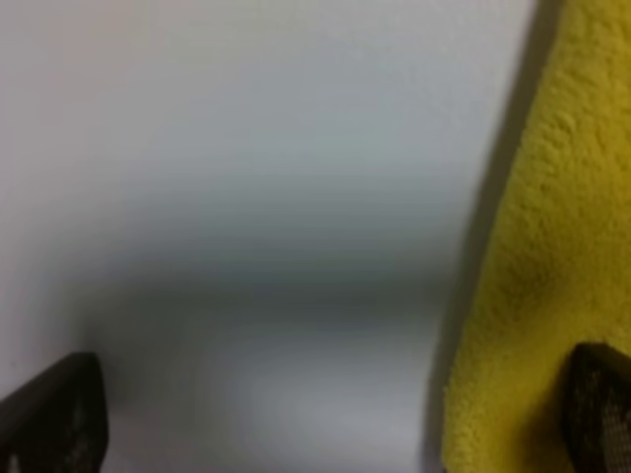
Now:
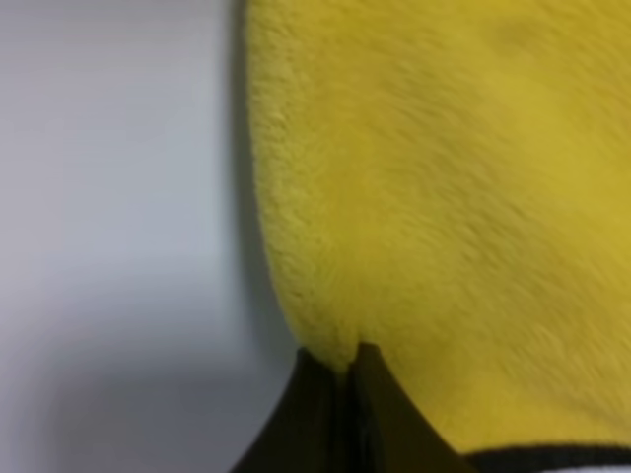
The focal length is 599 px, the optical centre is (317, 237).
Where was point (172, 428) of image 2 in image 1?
[248, 423]
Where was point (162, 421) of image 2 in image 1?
[238, 414]
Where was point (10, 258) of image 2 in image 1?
[91, 205]
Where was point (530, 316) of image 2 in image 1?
out of view
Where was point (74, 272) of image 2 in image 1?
[164, 231]
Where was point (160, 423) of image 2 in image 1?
[236, 416]
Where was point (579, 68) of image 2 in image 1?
out of view
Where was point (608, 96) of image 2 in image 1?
out of view
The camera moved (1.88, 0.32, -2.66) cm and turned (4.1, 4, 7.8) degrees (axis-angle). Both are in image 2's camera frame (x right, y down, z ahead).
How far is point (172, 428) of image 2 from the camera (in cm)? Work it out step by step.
Same point in image 1: (248, 423)
Lens distortion: small
Without the rotation = (248, 423) rotated by (-4.1, -4, -7.8) degrees = (233, 484)
Shift in x = 233 − 172 = 61 px
Pixels from centre = 233 − 317 = -84 px
Depth = (focal length × move right − pixels from centre × move ahead) ÷ shift = (599 × 1.88 − (-84) × (-2.66)) ÷ 61 = (1126.12 − 223.44) ÷ 61 = 902.68 ÷ 61 = 14.8 cm
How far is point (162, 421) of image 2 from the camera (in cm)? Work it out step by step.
Same point in image 1: (238, 414)
Lens distortion: small
Without the rotation = (238, 414) rotated by (-4.1, -4, -7.8) degrees = (221, 476)
Shift in x = 221 − 162 = 59 px
Pixels from centre = 221 − 317 = -96 px
Depth = (focal length × move right − pixels from centre × move ahead) ÷ shift = (599 × 1.88 − (-96) × (-2.66)) ÷ 59 = (1126.12 − 255.36) ÷ 59 = 870.76 ÷ 59 = 14.8 cm
